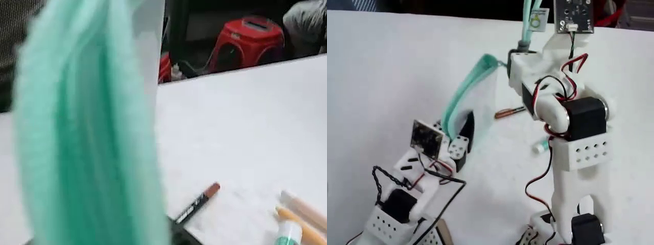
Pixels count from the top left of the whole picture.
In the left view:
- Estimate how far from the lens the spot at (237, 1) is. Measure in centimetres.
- That's 186.5 cm.
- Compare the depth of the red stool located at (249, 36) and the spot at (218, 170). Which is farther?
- I think the red stool located at (249, 36).
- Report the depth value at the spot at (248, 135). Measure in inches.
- I'd say 18.0 in.
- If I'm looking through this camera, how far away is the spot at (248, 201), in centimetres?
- Depth: 35.9 cm.
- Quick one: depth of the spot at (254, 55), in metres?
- 1.496 m or so.
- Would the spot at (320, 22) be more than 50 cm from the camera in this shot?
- Yes.
